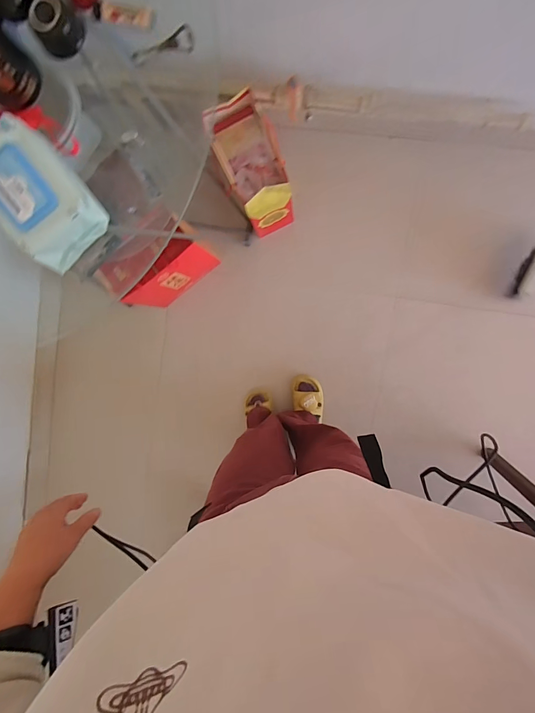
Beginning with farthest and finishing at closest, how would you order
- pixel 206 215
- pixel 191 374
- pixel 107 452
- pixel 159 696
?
pixel 107 452 → pixel 191 374 → pixel 206 215 → pixel 159 696

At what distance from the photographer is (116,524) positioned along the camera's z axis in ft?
4.12

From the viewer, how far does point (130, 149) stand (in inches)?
29.56

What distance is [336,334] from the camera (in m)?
1.28

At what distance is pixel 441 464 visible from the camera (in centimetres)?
115.1

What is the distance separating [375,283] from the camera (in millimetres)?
1214

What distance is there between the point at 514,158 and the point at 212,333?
104.7 cm

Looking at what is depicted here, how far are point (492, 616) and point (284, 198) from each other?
36.92 inches

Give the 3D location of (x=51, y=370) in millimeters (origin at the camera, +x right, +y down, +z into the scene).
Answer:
(-802, 51, 1271)

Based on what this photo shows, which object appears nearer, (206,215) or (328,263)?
(206,215)

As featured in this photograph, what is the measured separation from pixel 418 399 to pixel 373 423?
17.4cm

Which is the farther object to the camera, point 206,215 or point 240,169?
point 206,215

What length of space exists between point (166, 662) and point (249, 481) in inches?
15.93

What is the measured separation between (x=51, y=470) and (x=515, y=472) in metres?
1.57

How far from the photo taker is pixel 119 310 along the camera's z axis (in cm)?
123.7

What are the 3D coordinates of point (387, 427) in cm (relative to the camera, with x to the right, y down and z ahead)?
(42.5, 25.2, 121.0)

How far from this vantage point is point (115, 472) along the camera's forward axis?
4.433ft

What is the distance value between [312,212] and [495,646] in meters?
1.23

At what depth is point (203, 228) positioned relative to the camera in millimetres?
1128

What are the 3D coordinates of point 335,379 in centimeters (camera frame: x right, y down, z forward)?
(25.6, 8.8, 129.6)

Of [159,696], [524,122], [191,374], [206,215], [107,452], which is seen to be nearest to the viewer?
[159,696]

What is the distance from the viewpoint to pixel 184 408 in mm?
1268

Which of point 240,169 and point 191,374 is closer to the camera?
point 240,169
